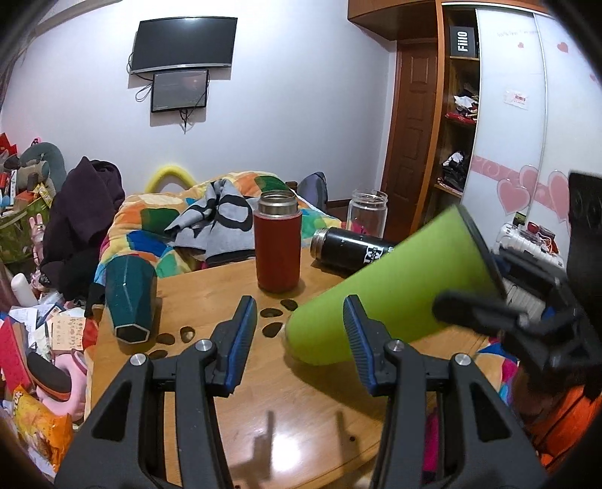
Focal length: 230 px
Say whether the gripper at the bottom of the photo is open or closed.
It is open
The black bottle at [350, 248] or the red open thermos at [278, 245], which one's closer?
The red open thermos
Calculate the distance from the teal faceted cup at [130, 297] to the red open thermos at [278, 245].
About 18.5 centimeters
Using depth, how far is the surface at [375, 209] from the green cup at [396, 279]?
About 27.1 centimeters
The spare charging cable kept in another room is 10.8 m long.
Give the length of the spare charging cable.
10.8 m
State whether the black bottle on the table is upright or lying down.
Lying on its side
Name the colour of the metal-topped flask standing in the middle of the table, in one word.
Red
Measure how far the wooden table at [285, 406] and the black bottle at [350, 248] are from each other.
About 23.4 centimeters
